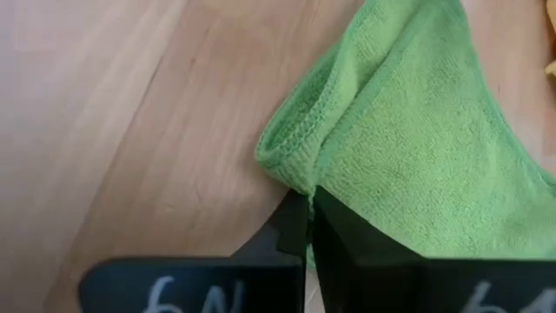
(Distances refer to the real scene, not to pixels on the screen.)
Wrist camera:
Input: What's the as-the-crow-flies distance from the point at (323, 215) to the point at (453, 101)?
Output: Best guess: 12.8 cm.
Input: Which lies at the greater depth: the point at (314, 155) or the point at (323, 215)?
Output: The more distant is the point at (314, 155).
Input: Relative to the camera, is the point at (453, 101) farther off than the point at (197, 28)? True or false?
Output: True.
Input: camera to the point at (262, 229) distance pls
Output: It's 7.3 cm away.
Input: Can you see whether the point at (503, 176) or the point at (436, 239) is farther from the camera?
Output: Looks like the point at (503, 176).
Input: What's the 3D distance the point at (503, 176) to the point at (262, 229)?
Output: It comes to 18.2 cm.
